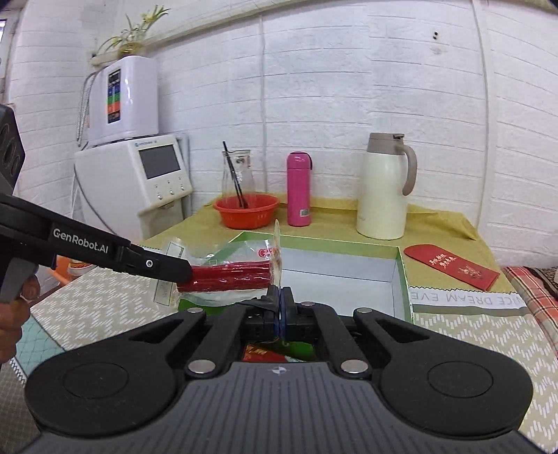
The actual distance between pixel (221,11) and pixel (295,205) is close to 696 millimeters.
Pixel (147,188) sits 695 millimeters from the camera.
Measured from the camera, pixel (453,312) is 319 millimeters away.
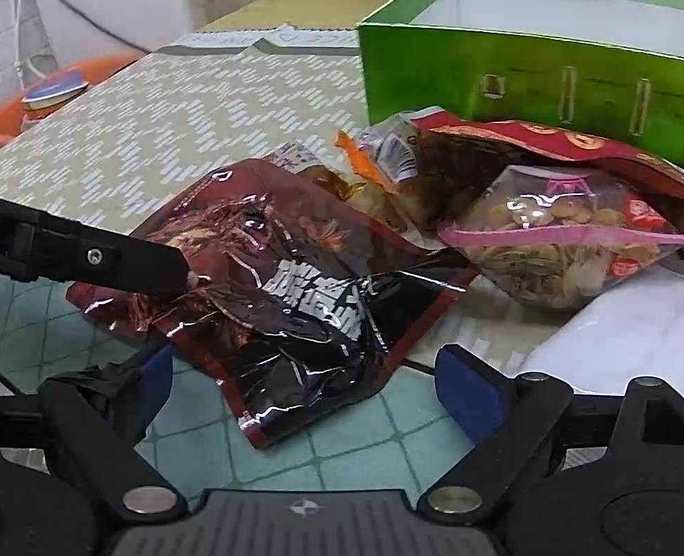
The actual distance between pixel (367,433) and pixel (287,187) is close to 109 millimeters.
Pixel (401,138) sits 205 millimeters from the camera.
Measured from the camera, pixel (348,426) is 163 millimeters away.
